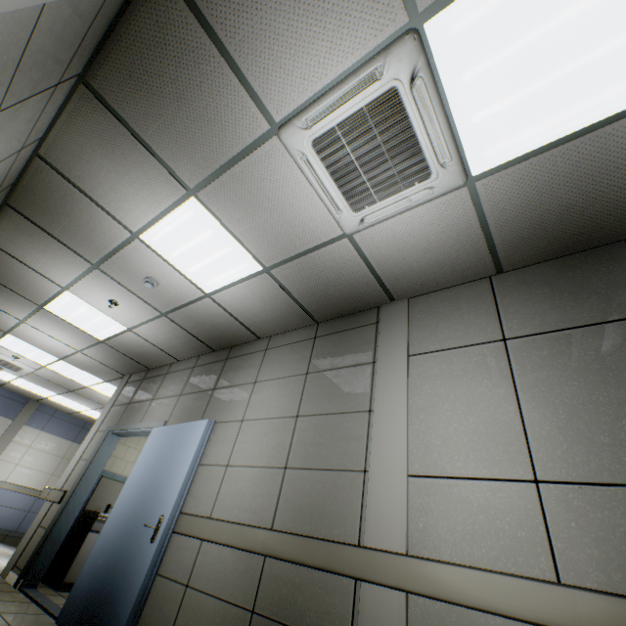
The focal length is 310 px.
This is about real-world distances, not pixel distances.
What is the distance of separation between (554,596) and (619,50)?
8.90 feet

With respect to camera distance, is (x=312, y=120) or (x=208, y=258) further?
(x=208, y=258)

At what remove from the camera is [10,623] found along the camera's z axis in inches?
119

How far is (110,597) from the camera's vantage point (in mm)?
2895

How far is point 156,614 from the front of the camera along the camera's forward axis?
8.92 feet

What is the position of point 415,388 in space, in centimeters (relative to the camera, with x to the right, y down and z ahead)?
(85, 63, 261)

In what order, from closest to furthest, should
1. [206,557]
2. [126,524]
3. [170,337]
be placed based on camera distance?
[206,557]
[126,524]
[170,337]

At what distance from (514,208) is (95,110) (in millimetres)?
3203

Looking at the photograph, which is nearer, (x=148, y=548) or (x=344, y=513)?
(x=344, y=513)

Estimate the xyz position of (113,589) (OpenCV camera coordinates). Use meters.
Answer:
(-1.86, 2.58, 2.93)

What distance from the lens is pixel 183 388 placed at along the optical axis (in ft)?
15.9

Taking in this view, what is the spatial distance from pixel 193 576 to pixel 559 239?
4.14 metres

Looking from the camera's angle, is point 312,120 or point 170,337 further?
point 170,337

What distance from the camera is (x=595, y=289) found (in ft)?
7.43

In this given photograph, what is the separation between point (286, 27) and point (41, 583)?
7.48 meters

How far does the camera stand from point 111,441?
17.6ft

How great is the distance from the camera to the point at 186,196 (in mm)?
2801

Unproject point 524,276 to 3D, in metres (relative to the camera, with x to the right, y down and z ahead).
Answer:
(1.79, -0.31, 2.65)

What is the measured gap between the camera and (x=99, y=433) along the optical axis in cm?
564

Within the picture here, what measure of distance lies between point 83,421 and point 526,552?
13.1 meters

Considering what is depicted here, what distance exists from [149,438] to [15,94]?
3.99 meters

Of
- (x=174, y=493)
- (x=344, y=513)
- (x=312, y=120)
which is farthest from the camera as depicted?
(x=174, y=493)

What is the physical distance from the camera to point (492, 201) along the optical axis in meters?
2.30
